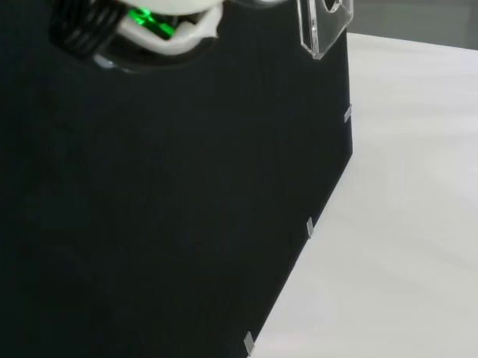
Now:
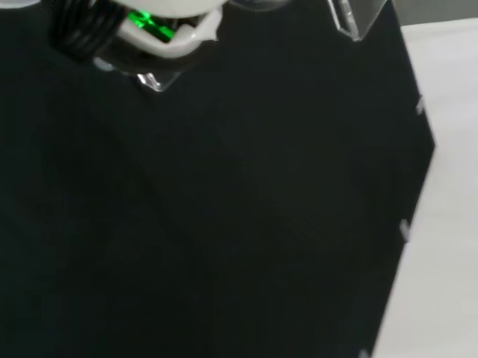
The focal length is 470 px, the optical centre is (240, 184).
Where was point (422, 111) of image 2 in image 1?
[347, 119]
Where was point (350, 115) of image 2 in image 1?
[285, 112]
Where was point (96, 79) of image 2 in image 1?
[44, 28]
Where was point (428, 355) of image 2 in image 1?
[307, 344]
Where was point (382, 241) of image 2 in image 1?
[288, 234]
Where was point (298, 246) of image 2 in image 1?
[212, 229]
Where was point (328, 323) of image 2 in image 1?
[224, 304]
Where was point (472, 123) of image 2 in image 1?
[386, 140]
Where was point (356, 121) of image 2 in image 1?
[288, 119]
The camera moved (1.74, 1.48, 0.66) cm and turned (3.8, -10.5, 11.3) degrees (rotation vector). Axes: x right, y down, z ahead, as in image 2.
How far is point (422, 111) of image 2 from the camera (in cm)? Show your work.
Same point in image 1: (347, 119)
Lens distortion: small
Corrected for the turn = (347, 119) rotated by (-3.8, 10.5, -11.3) degrees = (428, 118)
Disparity in y = 118 - 111 = 7 px, too small to triangulate
Depth by eye ≈ 96.6 cm
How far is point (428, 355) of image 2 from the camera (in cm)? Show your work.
Same point in image 1: (307, 344)
Lens distortion: small
Corrected for the turn = (307, 344) rotated by (-3.8, 10.5, -11.3) degrees = (437, 362)
Disparity in x = 437 - 428 = 9 px, too small to triangulate
Depth by eye ≈ 71.2 cm
